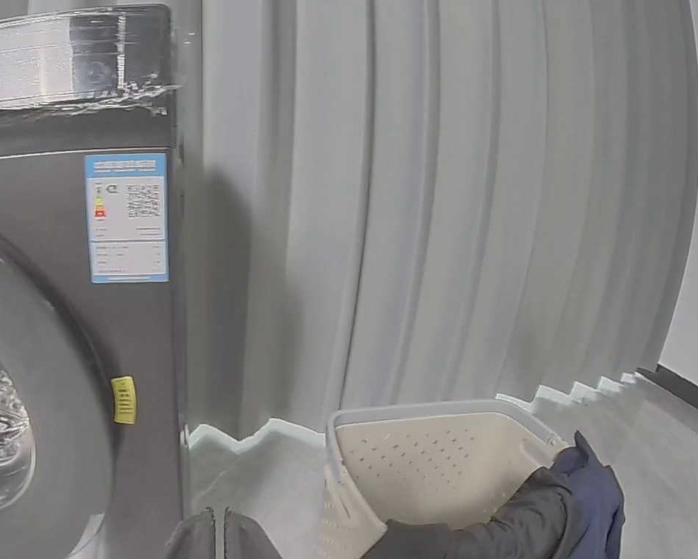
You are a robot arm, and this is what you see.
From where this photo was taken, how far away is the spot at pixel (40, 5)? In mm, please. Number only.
562

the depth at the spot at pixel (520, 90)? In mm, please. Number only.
1098

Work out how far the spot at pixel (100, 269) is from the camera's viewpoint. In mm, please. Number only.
280

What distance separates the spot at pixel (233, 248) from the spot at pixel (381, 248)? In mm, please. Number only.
394

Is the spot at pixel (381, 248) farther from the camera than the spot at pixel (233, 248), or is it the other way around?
spot at pixel (381, 248)

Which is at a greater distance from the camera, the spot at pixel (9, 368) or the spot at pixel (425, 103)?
spot at pixel (425, 103)

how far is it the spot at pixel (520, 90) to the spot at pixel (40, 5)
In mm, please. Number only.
1262

